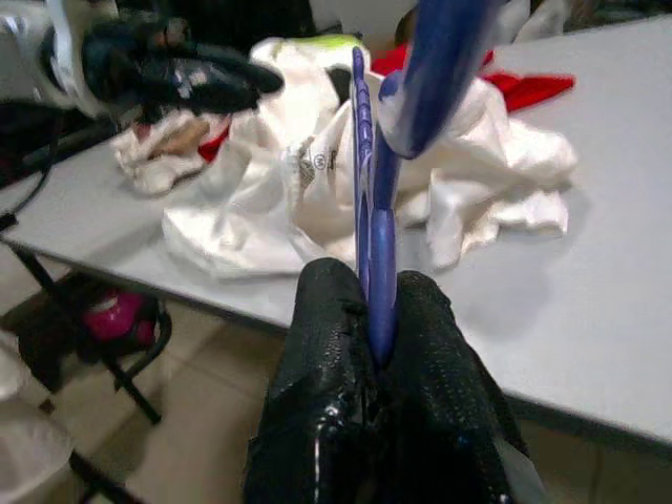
Need depth of the surface at column 641, row 331 from the camera. In cm, please. -> Depth: 19.8 cm.
What is the distance between the camera and the surface at column 229, row 156 (cm)? -> It's 39.2 cm away.
Estimate depth: the surface at column 320, row 59. In cm, please. -> Around 47.3 cm.
camera to the surface at column 559, row 348 distance pls
In cm, please. -> It's about 20.3 cm away.
What depth would a depth sensor at the camera report for the surface at column 318, row 338 (cm)? -> 6.4 cm, roughly.
